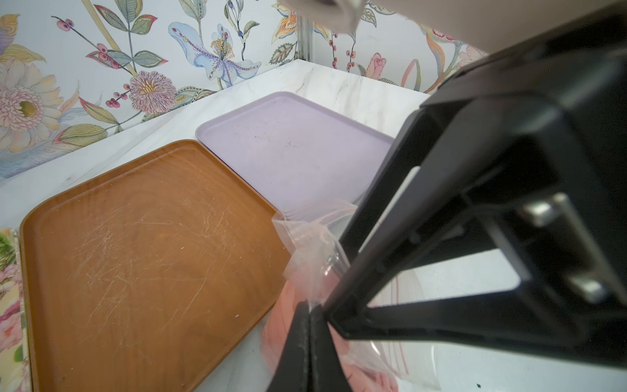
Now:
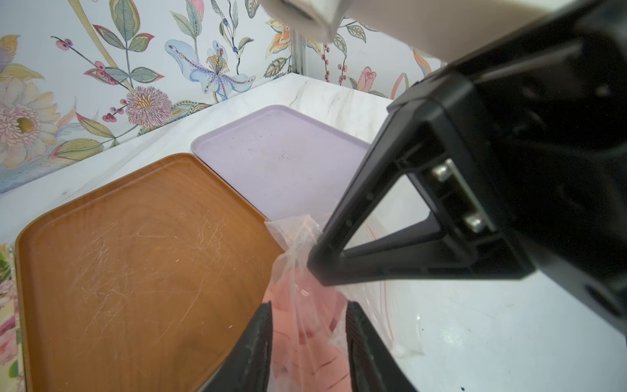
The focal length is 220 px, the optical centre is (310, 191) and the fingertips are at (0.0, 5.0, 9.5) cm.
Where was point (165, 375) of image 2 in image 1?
[170, 363]
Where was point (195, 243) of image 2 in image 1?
[200, 231]
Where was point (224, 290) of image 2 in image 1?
[230, 278]
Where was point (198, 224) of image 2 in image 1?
[203, 212]
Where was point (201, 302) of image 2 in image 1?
[207, 290]
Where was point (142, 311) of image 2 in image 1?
[147, 298]
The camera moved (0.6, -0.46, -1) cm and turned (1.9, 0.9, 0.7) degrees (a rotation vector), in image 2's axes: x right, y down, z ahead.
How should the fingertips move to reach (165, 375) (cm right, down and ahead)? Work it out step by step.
Same point in image 1: (170, 363)
Lens distortion: small
Corrected for the turn = (170, 363) rotated by (-1.9, -0.9, -0.7) degrees = (163, 379)
Shift in y = 379 - 375 = 4 px, too small to triangulate
Depth by eye ~ 17.9 cm
Right of the camera ~ -11.8 cm
Down from the camera ~ 14.1 cm
Offset = (right, down, depth) - fingertips = (-11.8, 14.1, 17.9) - (0.0, 5.0, 9.5) = (-11.8, 9.1, 8.4) cm
Between the fingers? no
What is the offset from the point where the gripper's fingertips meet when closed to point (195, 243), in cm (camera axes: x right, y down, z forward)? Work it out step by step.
Same point in image 1: (200, 231)
Lens distortion: small
Corrected for the turn = (200, 231) rotated by (-1.9, -0.9, -0.7) degrees = (195, 240)
Shift in y = 240 - 243 = -3 px, too small to triangulate
Depth by eye ~ 26.4 cm
Right of the camera ~ -13.8 cm
Down from the camera ~ 5.9 cm
Offset = (right, down, depth) - fingertips = (-13.8, 5.9, 26.4) - (0.0, 5.0, 9.5) = (-13.8, 0.9, 16.9) cm
Between the fingers? no
